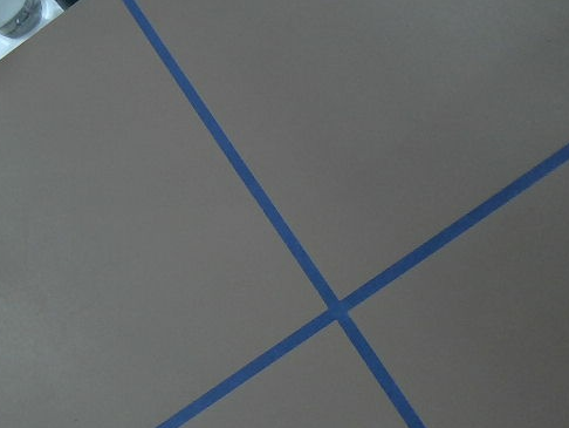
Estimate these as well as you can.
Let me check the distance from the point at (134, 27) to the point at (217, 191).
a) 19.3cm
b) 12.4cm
a
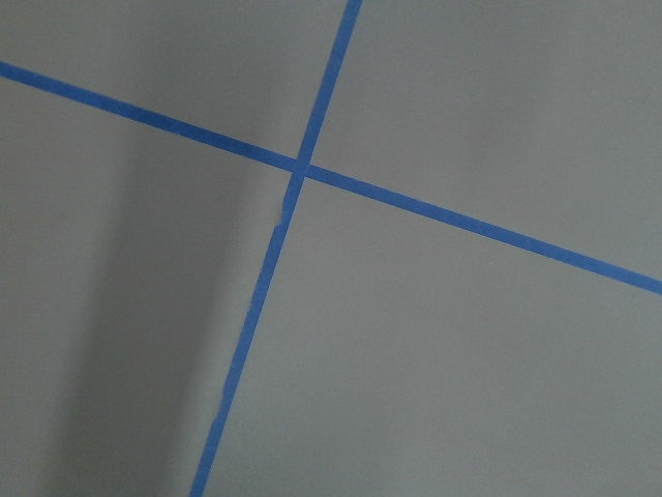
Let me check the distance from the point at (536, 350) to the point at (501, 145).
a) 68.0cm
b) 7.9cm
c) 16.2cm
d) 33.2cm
c
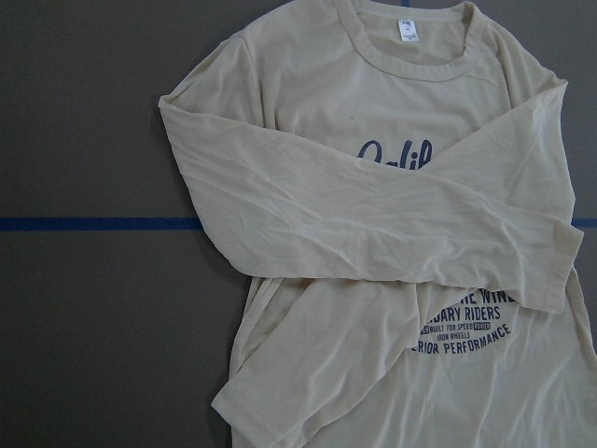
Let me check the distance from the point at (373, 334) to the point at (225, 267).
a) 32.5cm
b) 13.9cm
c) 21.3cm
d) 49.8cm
b
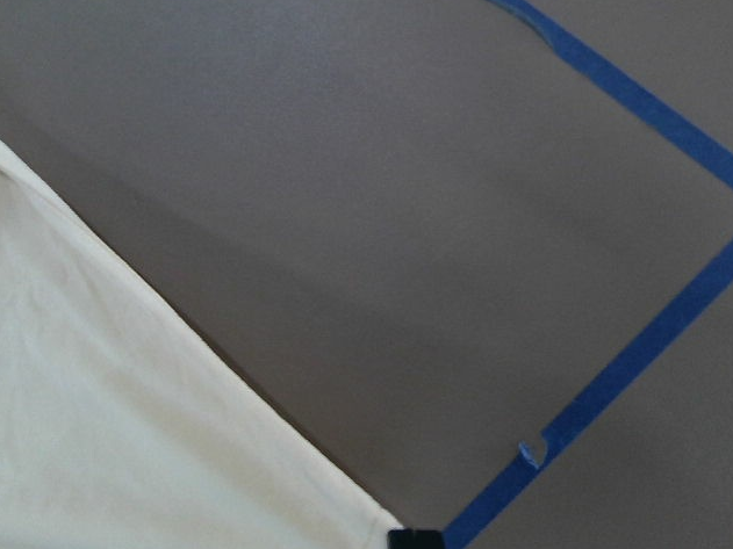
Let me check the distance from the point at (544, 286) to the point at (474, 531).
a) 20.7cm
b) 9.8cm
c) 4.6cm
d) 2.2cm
b
